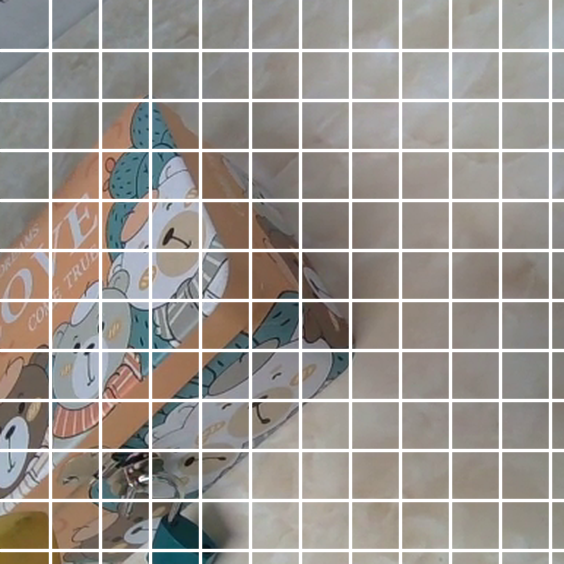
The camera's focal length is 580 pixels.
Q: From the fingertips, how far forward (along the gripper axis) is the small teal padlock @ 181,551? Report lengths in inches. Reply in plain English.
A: Something like 3.4 inches.
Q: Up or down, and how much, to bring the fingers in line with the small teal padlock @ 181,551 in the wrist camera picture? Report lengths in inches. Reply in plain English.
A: Move 3.8 inches down.
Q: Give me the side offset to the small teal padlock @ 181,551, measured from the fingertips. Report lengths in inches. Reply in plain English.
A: Looks like 2.3 inches left.
